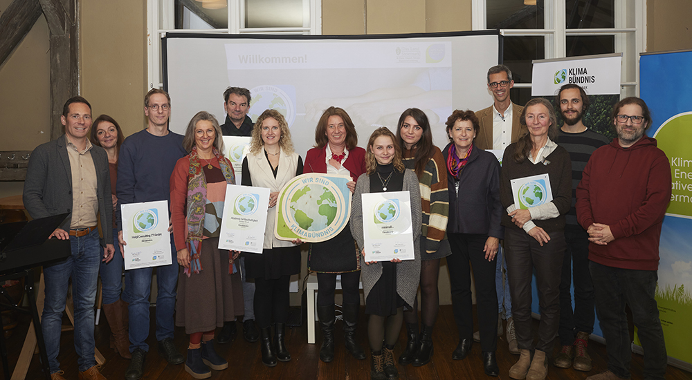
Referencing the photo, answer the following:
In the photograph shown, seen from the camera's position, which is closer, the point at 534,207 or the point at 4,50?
the point at 534,207

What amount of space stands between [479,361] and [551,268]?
2.93 feet

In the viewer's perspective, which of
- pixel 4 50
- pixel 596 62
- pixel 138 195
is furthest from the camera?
pixel 4 50

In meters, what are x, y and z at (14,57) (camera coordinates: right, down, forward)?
(-3.52, -1.42, 4.40)

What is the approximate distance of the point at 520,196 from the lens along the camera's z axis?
9.04 feet

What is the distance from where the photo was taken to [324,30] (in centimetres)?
434

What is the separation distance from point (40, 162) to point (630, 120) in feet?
12.3

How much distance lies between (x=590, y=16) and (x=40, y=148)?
17.3 ft

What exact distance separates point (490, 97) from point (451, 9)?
106 centimetres

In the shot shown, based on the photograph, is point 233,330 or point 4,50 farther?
point 4,50

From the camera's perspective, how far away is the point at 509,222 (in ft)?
9.18

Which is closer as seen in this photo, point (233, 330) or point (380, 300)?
point (380, 300)

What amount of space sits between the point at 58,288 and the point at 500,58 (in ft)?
13.7

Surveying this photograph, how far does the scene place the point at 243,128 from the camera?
12.4ft

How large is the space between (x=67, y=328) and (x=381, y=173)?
3.12 m

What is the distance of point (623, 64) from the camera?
4547 millimetres

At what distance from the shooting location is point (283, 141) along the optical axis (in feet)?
9.76

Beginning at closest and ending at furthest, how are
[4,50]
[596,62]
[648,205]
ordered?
[648,205] < [596,62] < [4,50]

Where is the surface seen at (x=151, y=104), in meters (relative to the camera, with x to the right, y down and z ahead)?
(-1.41, -0.62, 3.00)

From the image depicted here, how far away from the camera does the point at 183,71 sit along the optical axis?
410 cm

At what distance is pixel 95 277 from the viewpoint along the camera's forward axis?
2.83 m

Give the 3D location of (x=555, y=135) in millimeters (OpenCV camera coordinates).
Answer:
(1433, -377, 2834)

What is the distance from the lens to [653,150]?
2566mm
